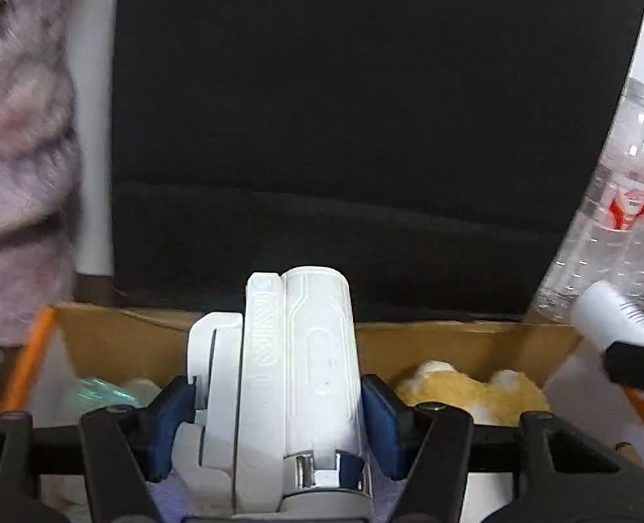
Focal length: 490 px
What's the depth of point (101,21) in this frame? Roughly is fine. Roughly 10 in.
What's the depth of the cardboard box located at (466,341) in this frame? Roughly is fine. Roughly 10 in.
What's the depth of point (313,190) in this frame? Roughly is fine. Roughly 9 in.
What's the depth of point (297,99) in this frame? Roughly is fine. Roughly 8 in.
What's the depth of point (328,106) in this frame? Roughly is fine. Roughly 8 in.
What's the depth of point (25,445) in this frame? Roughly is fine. Roughly 3 in.
